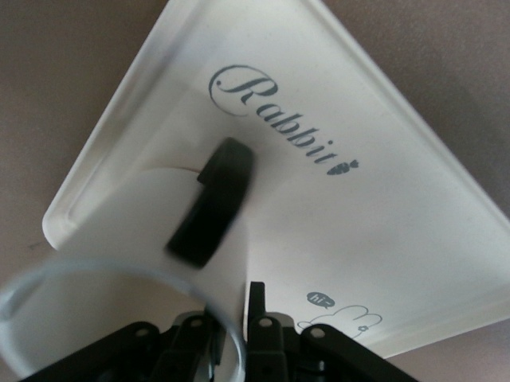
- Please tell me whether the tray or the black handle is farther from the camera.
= tray
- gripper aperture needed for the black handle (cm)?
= 2
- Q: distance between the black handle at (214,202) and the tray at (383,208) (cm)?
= 11
